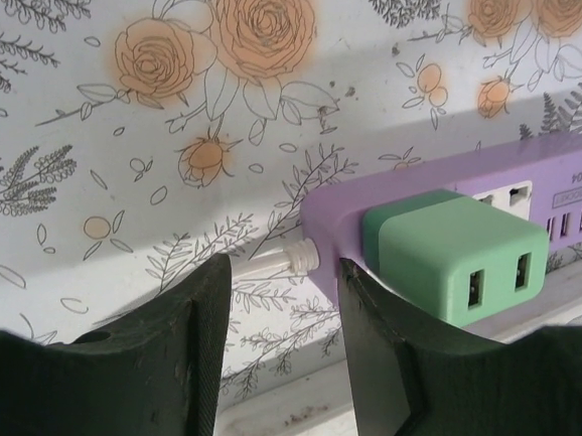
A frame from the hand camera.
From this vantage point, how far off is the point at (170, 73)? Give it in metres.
0.138
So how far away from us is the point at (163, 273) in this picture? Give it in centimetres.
16.2
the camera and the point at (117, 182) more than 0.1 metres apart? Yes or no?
yes
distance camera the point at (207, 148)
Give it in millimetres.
152
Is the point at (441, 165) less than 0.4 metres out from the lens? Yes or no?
yes
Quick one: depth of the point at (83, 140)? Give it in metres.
0.136
